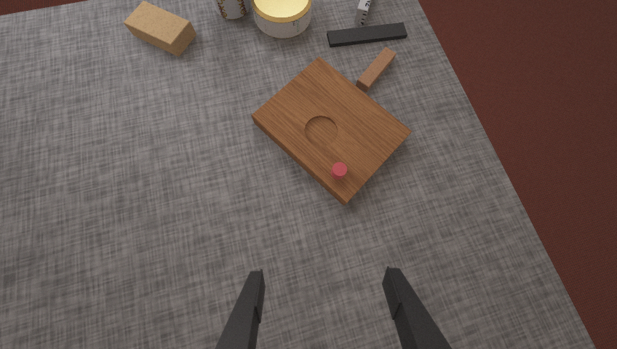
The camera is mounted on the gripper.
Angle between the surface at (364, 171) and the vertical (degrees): 90 degrees
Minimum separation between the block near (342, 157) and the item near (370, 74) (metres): 0.015 m
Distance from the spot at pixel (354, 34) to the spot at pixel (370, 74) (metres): 0.076 m
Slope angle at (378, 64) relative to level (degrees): 0 degrees
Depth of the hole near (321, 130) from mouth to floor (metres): 0.004 m
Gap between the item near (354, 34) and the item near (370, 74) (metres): 0.021 m
